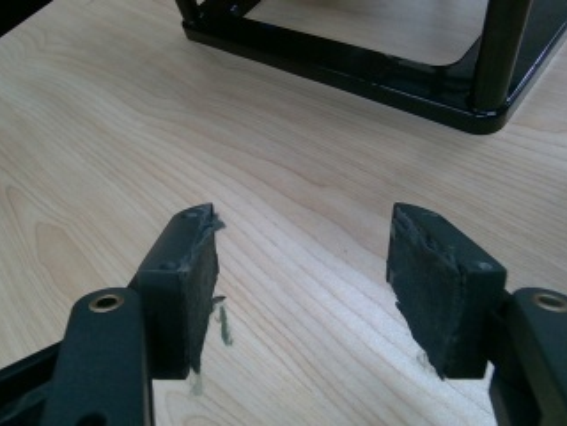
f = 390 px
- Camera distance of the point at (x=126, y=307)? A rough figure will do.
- 7 centimeters.
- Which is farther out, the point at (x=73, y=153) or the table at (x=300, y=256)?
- The point at (x=73, y=153).
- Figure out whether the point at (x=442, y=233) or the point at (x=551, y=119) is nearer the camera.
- The point at (x=442, y=233).
